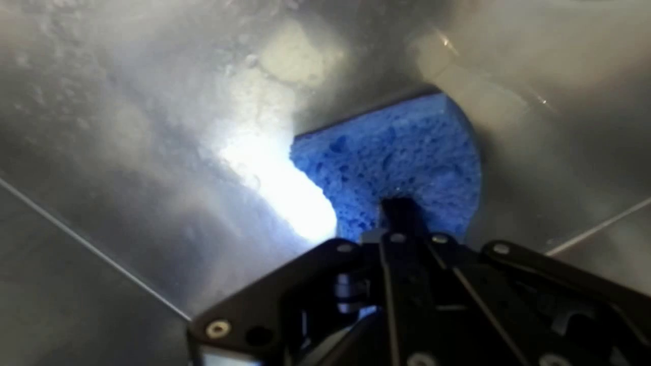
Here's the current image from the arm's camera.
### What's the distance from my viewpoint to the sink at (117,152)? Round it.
7in

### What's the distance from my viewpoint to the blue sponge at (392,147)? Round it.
6in

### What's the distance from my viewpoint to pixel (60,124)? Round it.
7in

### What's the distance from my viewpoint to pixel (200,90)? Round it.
6in

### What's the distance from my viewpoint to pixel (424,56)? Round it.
6in

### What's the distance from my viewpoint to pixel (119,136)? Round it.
7in

